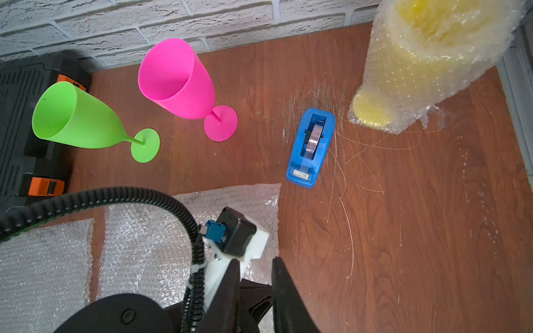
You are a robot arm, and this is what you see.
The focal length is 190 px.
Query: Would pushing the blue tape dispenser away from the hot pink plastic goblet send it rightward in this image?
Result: yes
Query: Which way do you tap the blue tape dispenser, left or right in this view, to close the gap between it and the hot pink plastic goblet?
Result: left
